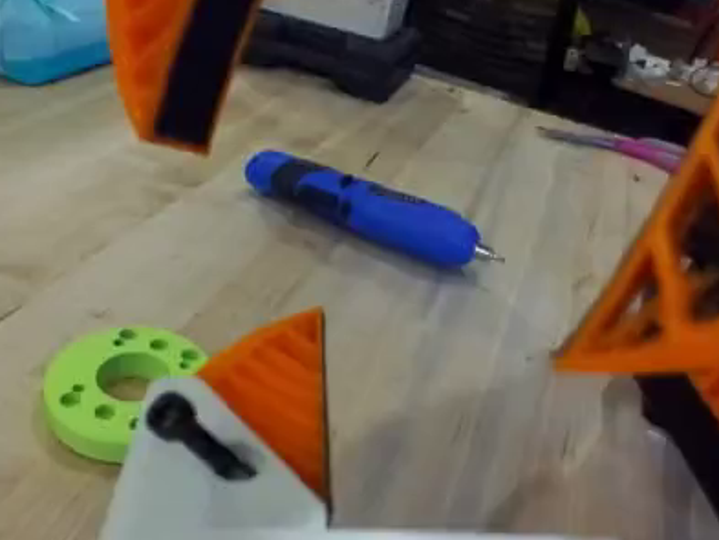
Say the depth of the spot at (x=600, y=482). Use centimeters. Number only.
38.8

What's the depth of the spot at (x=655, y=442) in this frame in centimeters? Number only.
42.7

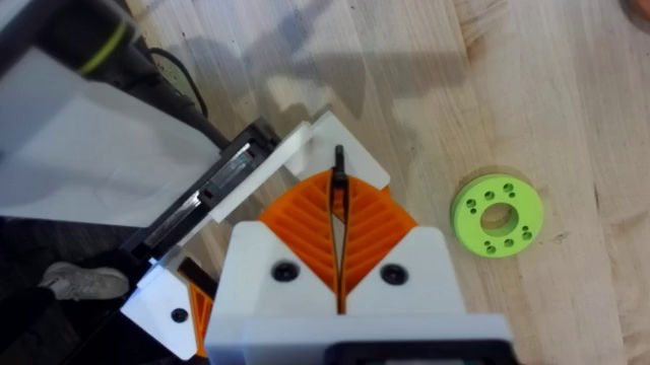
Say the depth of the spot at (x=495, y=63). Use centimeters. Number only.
35.6

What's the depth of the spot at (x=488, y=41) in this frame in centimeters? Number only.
35.1

